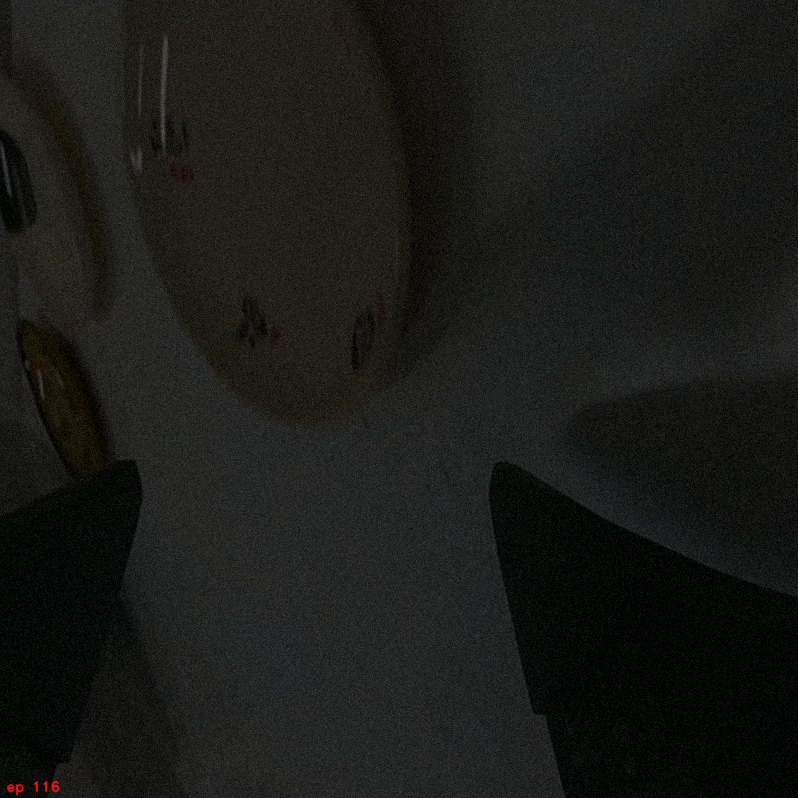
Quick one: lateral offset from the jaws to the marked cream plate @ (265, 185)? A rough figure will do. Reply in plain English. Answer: Laterally, the marked cream plate @ (265, 185) lies away from the gripper tips by 18 millimetres left.
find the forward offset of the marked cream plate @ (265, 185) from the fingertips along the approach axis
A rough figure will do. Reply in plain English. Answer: For the fingertips to be even with the marked cream plate @ (265, 185), the arm must advance 102 millimetres.
